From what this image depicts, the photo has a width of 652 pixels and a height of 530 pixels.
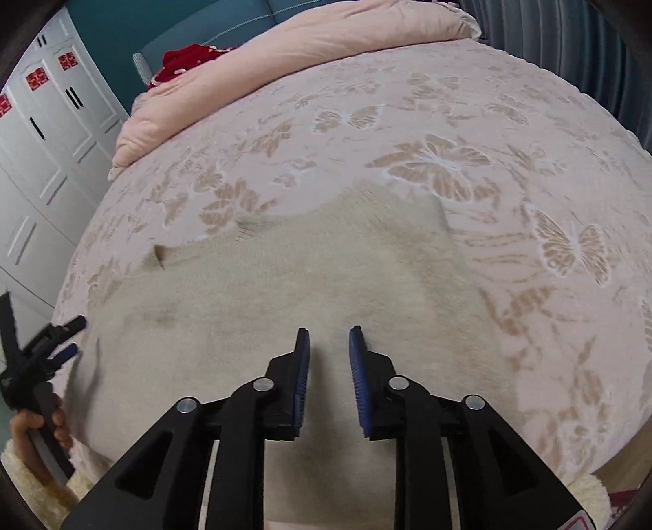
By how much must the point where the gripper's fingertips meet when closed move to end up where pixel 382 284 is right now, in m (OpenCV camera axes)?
(0.034, -0.030, 0.032)

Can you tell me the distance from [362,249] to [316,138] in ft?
0.846

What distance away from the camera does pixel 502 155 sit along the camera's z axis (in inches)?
9.33

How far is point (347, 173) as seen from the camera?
0.281 meters

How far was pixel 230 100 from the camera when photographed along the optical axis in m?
0.683

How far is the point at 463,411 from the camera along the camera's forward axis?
6.4 cm

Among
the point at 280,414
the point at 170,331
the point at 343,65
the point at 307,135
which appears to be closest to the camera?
the point at 280,414

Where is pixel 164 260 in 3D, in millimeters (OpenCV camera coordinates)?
(-211, -19, 277)

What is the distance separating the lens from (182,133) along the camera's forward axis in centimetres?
67.7

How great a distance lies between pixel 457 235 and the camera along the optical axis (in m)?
0.198

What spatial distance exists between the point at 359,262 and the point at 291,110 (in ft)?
1.461

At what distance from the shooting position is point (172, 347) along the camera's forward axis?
0.184 m

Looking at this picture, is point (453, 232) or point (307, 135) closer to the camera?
point (453, 232)

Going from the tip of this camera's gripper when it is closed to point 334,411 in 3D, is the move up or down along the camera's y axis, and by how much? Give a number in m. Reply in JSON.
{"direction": "down", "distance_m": 0.040}

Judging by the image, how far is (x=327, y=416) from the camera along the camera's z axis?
0.416ft

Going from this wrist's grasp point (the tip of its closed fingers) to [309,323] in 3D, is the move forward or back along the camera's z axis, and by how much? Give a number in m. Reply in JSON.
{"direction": "forward", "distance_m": 0.031}

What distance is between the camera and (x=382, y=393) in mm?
79

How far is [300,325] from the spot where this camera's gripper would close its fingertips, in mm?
37

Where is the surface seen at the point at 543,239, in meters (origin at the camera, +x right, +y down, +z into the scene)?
(0.201, -0.033, 0.169)

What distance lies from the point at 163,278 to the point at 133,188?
0.550 m

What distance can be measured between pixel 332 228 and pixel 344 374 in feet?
0.368

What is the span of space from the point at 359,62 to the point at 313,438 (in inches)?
36.12

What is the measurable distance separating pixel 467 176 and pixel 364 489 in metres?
0.291

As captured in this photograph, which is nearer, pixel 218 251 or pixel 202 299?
pixel 202 299

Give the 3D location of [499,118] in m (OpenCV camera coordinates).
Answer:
(0.282, -0.255, 0.282)

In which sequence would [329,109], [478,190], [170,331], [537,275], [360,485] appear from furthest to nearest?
1. [329,109]
2. [478,190]
3. [170,331]
4. [537,275]
5. [360,485]

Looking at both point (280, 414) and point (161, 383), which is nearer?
point (280, 414)
